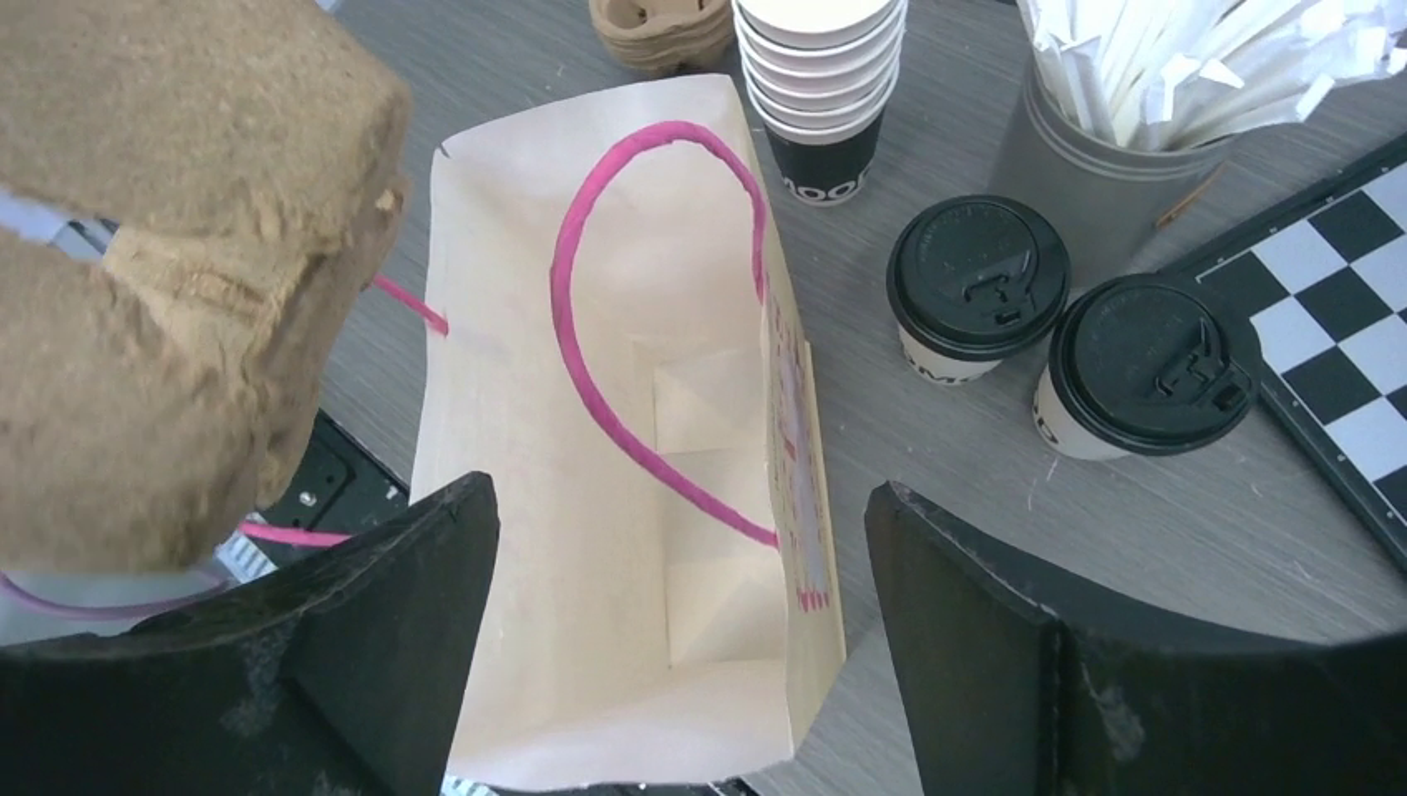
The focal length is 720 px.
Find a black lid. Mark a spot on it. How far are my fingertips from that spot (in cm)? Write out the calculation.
Where the fingertips would meet: at (680, 494), depth ~ 14.9 cm
Black lid: at (979, 261), depth ~ 36.4 cm
Forward = object depth - fingertip depth = 36.4 - 14.9 = 21.5 cm
Right of the fingertips ~ 14.8 cm
Down from the fingertips ~ -9.2 cm
Straight-line distance = sqrt(forward**2 + right**2 + down**2) = sqrt(21.5**2 + 14.8**2 + (-9.2)**2) = 27.7 cm
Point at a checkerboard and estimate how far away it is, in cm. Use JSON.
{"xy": [1306, 269], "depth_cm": 42.1}
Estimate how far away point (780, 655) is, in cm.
44.7
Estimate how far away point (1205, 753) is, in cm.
5.6
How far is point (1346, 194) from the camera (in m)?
0.427
